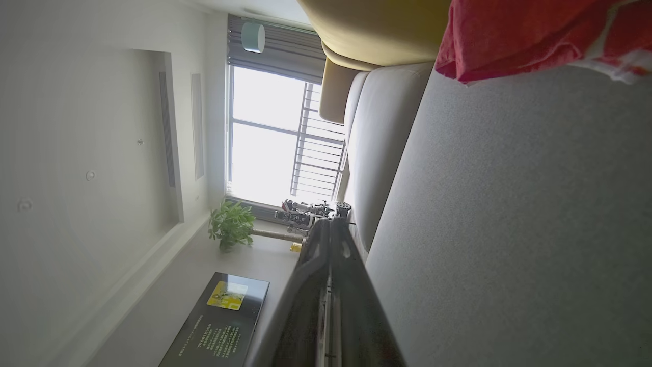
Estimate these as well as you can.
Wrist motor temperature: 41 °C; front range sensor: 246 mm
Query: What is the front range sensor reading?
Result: The front range sensor reads 246 mm.
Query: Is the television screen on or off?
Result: It is on.
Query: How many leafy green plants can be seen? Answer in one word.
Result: One
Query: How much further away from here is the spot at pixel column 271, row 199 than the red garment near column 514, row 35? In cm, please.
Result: 451.0
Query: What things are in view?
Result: There is a grey sofa, a yellow cushion, a red and white cloth, a window with a blind, a green plant, a screen on the wall and part of the gripper.
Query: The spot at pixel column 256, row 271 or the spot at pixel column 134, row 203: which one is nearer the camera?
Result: spot at pixel column 134, row 203
